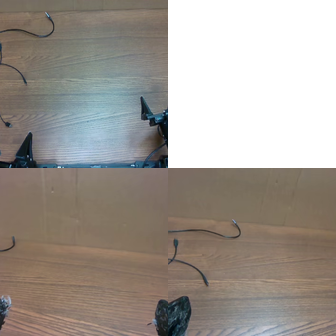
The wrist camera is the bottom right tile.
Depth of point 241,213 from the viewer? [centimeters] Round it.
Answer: 78 cm
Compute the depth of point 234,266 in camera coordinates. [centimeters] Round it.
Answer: 58 cm
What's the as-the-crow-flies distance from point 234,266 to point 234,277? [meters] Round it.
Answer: 0.05 m
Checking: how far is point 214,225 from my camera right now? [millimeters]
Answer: 756 mm
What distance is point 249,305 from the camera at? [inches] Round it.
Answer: 18 in
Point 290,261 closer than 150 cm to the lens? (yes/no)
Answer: yes
